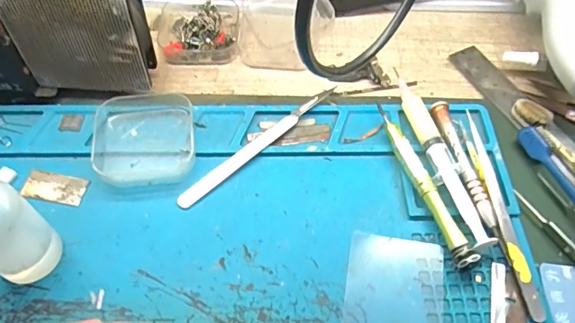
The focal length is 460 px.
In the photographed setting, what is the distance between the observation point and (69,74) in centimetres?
31.4

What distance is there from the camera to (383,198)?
11.48 inches

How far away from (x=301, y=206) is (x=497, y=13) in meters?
0.254

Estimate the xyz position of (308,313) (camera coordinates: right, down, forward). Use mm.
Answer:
(11, 84, 251)

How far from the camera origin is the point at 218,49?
14.11 inches

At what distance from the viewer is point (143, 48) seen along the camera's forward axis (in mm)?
303

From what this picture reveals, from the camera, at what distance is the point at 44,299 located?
0.252 m

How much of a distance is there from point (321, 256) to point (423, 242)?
0.206ft

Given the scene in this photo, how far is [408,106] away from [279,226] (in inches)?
4.89

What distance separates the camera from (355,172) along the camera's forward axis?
0.991ft

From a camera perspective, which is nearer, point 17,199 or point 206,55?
point 17,199

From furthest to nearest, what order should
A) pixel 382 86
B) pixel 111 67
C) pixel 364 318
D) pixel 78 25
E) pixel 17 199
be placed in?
pixel 382 86, pixel 111 67, pixel 78 25, pixel 364 318, pixel 17 199

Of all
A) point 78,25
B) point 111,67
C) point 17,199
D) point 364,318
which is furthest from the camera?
point 111,67

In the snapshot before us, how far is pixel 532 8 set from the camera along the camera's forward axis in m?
0.347

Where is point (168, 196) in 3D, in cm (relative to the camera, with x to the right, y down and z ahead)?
(-7.5, 2.2, 28.8)

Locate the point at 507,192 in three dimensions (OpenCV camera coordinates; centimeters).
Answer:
(14.0, 2.0, 29.1)

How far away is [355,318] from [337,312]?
0.010 m

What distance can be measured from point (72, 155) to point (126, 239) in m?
0.076

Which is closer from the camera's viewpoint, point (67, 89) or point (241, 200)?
point (241, 200)

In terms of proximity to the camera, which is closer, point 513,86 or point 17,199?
point 17,199

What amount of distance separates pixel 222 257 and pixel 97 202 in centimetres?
8.8

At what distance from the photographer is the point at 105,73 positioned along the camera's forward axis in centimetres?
31.3

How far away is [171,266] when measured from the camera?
0.864ft
